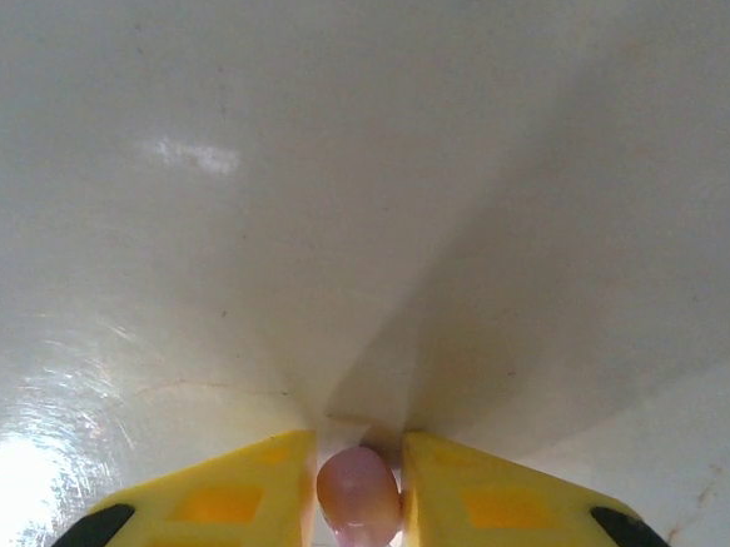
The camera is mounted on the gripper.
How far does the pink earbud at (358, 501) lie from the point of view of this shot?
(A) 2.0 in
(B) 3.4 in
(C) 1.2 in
B
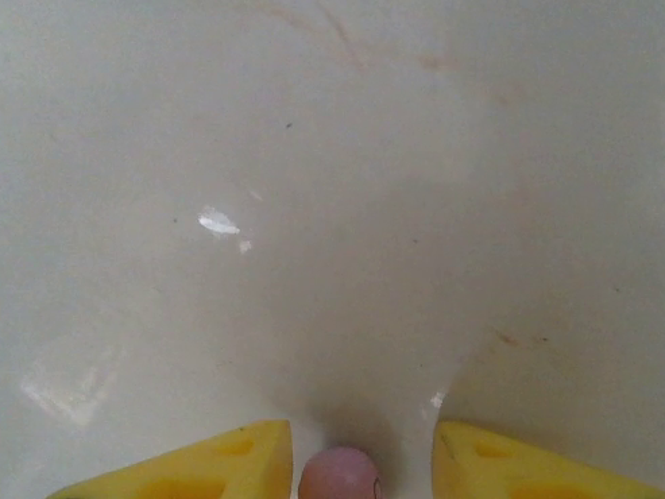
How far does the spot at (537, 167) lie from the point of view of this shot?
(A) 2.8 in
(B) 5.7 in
A
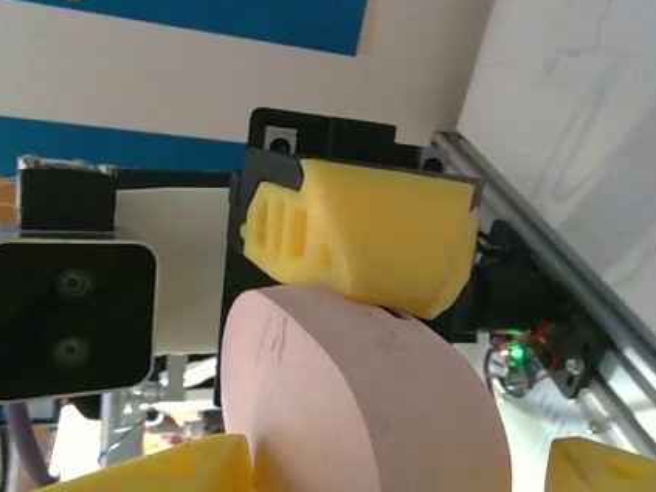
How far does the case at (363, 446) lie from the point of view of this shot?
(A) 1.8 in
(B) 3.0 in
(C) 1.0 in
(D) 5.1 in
B
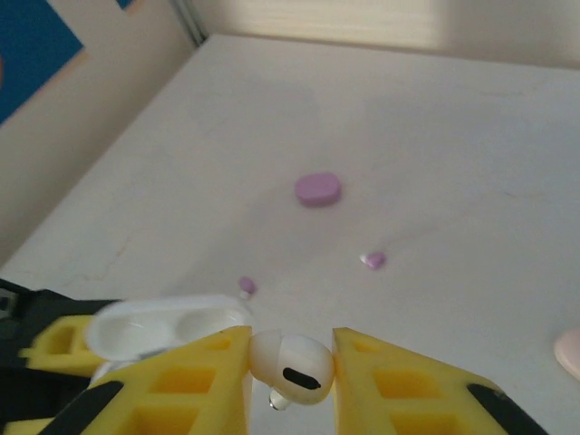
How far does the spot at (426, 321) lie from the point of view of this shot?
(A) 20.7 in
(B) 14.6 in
B
